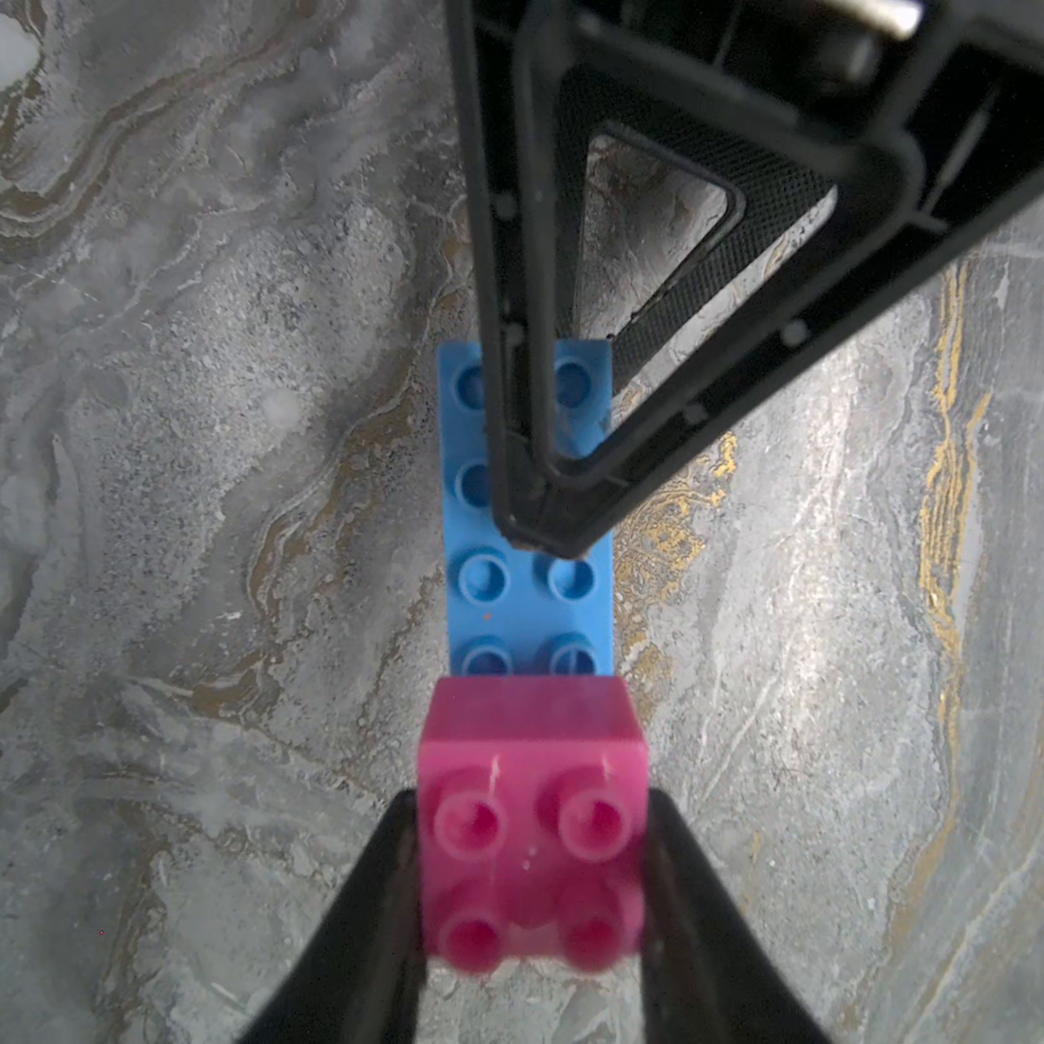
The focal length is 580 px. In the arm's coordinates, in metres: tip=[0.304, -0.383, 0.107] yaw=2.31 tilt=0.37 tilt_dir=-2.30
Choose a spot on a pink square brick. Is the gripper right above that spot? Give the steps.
Pink square brick: at (527, 767)
Spot straight below the gripper: (538, 825)
Gap right in the picture ≈ -0.001 m
Gap up in the picture ≈ 0.018 m
Picture right, in the arm's axes = (cos(yaw), sin(yaw)) = (cos(2.31), sin(2.31)) = (-0.674, 0.739)
Picture up, in the arm's axes = (-sin(yaw), cos(yaw)) = (-0.739, -0.674)
Move = gap right × picture right + gap up × picture up = -0.001 × (-0.674, 0.739) + 0.018 × (-0.739, -0.674) = (-0.013, -0.013) m
Goal = tip + move = (0.304, -0.383) + (-0.013, -0.013) = (0.291, -0.396) m
Length of the move = √((-0.013)² + (-0.013)²) = 0.018 m
Lined up (within 0.02 m)? 0.018 < 0.02, so yes
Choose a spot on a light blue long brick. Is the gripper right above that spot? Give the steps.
Light blue long brick: at (527, 589)
Spot straight below the gripper: (538, 825)
Gap right in the picture ≈ -0.003 m
Gap up in the picture ≈ 0.034 m
Picture right, in the arm's axes = (cos(yaw), sin(yaw)) = (cos(2.31), sin(2.31)) = (-0.674, 0.739)
Picture up, in the arm's axes = (-sin(yaw), cos(yaw)) = (-0.739, -0.674)
Move = gap right × picture right + gap up × picture up = -0.003 × (-0.674, 0.739) + 0.034 × (-0.739, -0.674) = (-0.023, -0.025) m
Goal = tip + move = (0.304, -0.383) + (-0.023, -0.025) = (0.281, -0.408) m
Length of the move = √((-0.023)² + (-0.025)²) = 0.034 m
Lined up (within 0.02 m)? 0.034 ≥ 0.02, so no
